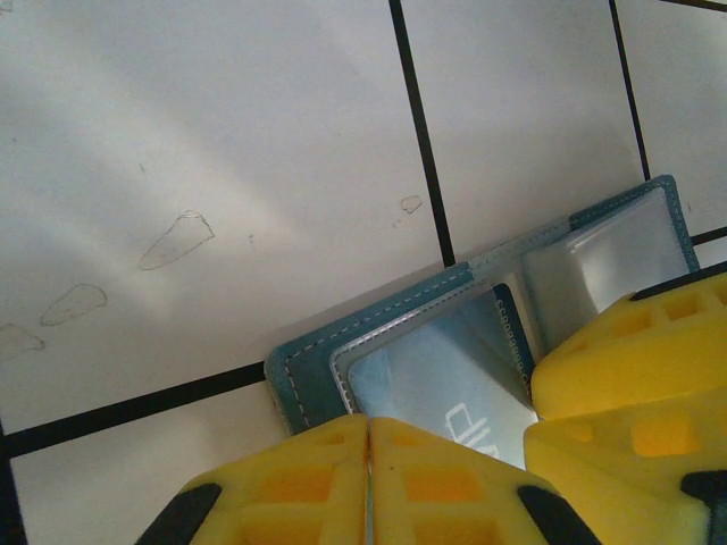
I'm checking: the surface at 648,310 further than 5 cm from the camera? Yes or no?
Yes
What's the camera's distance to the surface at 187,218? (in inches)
4
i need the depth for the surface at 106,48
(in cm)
8
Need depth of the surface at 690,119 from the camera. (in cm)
18
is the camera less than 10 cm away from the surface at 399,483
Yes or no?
Yes
